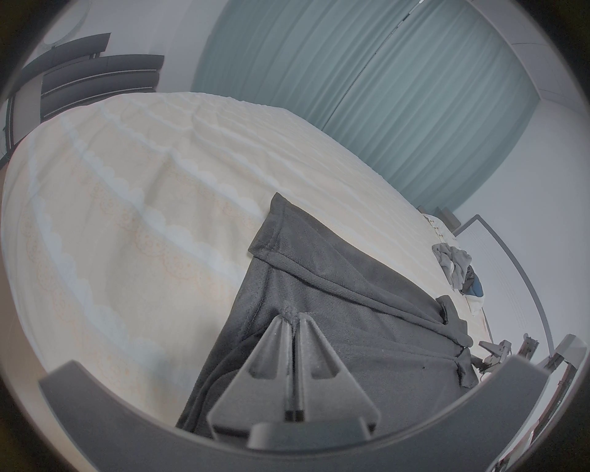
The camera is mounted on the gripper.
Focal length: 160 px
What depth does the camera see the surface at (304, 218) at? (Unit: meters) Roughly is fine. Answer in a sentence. It's roughly 0.18 m from the lens.
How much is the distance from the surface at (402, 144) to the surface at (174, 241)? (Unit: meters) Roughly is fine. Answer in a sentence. The distance is about 1.66 m.
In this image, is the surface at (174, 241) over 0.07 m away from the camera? Yes.
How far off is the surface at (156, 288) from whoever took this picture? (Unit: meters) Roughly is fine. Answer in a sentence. Its depth is about 0.08 m.
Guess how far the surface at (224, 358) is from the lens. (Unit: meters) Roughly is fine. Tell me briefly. Roughly 0.07 m.
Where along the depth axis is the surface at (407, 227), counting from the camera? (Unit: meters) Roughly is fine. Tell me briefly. Around 0.50 m.
